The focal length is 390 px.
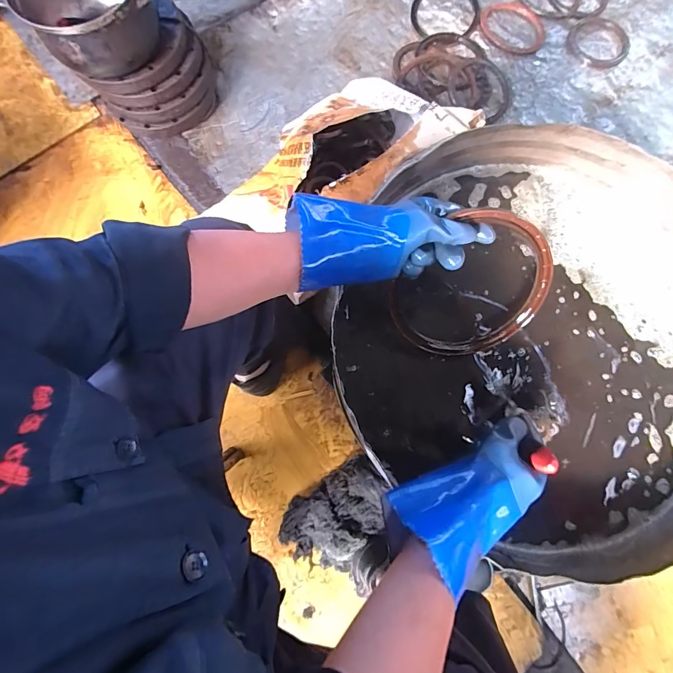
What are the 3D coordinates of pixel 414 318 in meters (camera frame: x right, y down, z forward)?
(0.120, -0.029, 0.575)

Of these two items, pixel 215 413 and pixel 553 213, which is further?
pixel 553 213

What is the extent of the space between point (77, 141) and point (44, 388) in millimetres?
976

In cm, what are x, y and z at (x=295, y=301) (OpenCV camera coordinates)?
(-6.7, -6.1, 66.0)

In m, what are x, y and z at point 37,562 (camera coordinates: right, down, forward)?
(-0.148, 0.112, 0.215)

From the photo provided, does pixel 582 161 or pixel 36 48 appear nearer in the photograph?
pixel 582 161

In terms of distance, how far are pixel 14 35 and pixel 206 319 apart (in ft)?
4.00

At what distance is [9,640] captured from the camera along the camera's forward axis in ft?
0.66

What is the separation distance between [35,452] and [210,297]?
0.522 ft

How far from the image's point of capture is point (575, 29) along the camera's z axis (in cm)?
87.6

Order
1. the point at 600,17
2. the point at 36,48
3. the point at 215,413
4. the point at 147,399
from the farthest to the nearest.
the point at 36,48, the point at 600,17, the point at 215,413, the point at 147,399

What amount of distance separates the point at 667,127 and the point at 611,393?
0.76 metres

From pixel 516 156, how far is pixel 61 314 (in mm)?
587

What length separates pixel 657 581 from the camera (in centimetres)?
79.0

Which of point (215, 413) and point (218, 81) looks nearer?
point (215, 413)

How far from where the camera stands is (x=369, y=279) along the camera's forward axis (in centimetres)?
40.6

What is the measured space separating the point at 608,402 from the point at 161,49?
39.75 inches

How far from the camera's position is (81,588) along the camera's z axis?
22.8 cm

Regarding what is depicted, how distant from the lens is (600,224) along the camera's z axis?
549 mm

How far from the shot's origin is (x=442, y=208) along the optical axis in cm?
40.3

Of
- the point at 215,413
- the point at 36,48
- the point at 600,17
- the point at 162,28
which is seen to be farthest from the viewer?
the point at 36,48

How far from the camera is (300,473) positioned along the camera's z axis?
32.65 inches

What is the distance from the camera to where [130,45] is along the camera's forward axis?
72.6 cm
